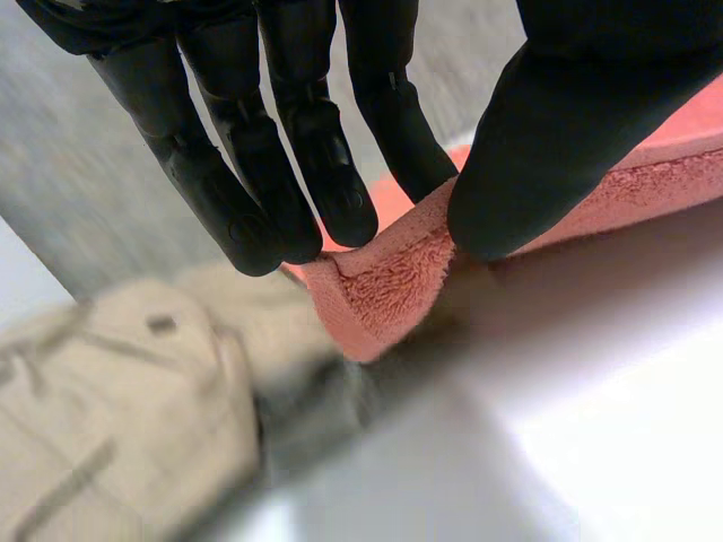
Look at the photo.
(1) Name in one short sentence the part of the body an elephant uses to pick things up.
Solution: An elephant picks things up with its trunk.
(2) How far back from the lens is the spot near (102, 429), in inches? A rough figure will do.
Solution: 9
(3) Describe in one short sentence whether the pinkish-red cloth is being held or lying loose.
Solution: The cloth is being held by its corner between the black fingers.
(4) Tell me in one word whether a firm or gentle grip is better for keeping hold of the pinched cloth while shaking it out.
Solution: Firm
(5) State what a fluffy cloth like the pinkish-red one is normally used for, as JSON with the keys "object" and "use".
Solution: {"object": "cloth", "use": "wiping or drying things"}
